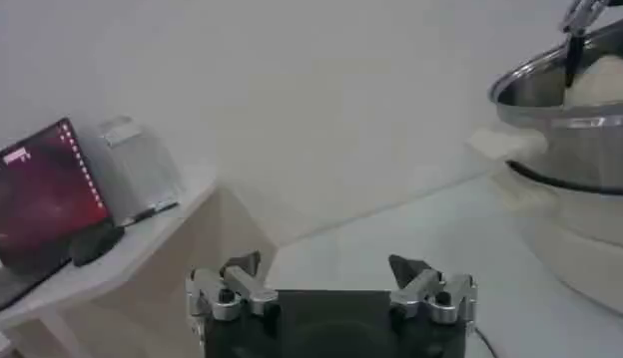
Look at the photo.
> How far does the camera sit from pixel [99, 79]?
Around 69.1 cm
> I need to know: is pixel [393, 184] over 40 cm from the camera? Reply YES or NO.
YES
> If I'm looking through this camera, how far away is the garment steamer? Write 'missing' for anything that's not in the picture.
missing
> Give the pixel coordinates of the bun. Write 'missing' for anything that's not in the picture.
[607, 81]
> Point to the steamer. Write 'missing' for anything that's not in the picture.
[580, 124]
